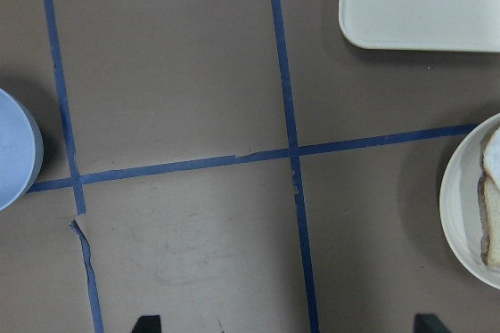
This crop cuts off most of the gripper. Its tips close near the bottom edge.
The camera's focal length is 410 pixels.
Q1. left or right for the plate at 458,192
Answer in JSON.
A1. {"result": "right"}

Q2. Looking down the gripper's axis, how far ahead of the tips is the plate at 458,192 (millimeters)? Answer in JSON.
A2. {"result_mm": 289}

